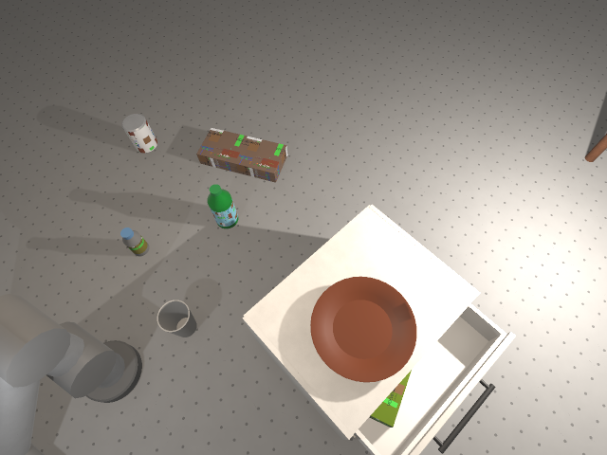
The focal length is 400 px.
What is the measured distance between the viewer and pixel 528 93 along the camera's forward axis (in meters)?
1.369

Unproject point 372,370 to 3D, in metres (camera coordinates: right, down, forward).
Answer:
(0.129, 0.268, 0.743)

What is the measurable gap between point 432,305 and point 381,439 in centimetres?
28.3

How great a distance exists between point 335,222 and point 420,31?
3.014 feet

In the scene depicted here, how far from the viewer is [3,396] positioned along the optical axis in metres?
0.651

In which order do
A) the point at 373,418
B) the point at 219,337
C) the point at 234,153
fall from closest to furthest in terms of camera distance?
the point at 373,418, the point at 219,337, the point at 234,153

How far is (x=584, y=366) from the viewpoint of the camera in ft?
3.099

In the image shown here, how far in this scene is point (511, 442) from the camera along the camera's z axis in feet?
2.872

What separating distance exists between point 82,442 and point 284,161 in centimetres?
89.8

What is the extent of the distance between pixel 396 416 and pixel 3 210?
125.8cm

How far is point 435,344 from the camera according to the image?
0.869 metres

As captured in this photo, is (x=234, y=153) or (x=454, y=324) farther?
(x=234, y=153)

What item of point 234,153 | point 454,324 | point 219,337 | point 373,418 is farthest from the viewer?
point 234,153

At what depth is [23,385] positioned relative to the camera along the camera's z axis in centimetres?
63.8

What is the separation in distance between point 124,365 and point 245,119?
2.757 ft

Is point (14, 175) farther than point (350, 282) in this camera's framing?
Yes

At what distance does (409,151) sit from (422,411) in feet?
2.556

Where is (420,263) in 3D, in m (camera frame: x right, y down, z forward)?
(0.253, 0.077, 0.856)

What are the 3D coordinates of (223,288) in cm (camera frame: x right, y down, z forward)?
(-21.6, 16.5, 106.8)

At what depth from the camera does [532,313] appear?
1.009 m

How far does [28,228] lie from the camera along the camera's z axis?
46.34 inches

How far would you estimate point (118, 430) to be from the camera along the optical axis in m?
0.912

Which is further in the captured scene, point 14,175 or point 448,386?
point 14,175
